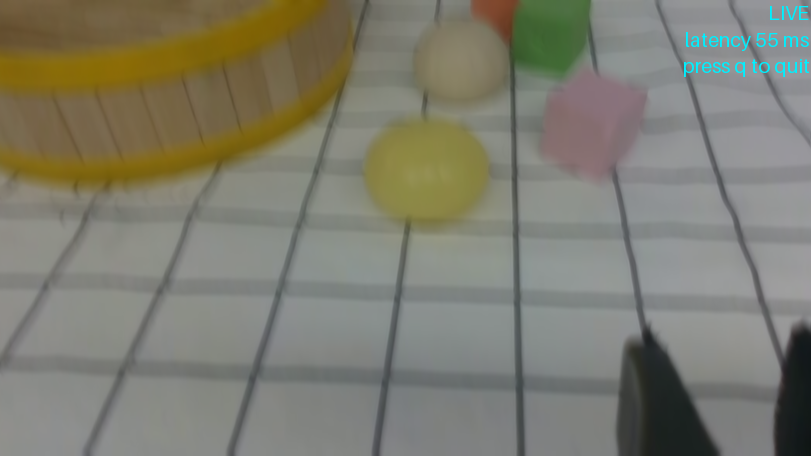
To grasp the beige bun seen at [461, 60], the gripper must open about five centimetres.
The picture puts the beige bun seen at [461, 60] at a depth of thirty-five centimetres.
